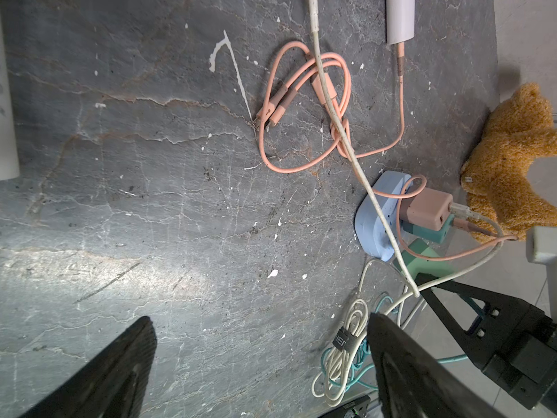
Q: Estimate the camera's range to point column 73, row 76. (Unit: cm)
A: 10.5cm.
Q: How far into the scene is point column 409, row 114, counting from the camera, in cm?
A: 33.0cm.
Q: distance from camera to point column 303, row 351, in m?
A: 0.322m.
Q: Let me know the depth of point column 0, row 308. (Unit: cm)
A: 11.2cm.
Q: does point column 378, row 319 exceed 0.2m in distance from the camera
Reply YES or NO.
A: NO.
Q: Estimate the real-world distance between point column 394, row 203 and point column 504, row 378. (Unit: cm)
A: 16.9cm.
